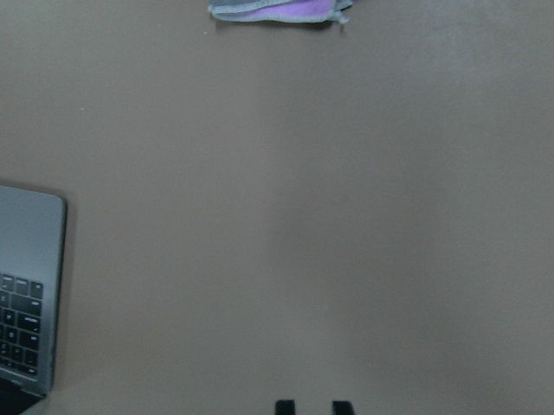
how far is pixel 23,206 from pixel 376,179 in real life -> around 35.6cm
Measure pixel 272,195 to pixel 176,328, straight line. -> around 15.8cm
Give me the direct distance from pixel 346,310 to pixel 460,16. -> around 24.4cm
What's the distance from my viewpoint to pixel 83,226? -> around 40.2cm
camera to pixel 23,206 distance pls -> around 41.5cm
nearer the camera? pixel 460,16 or pixel 176,328 -> pixel 460,16
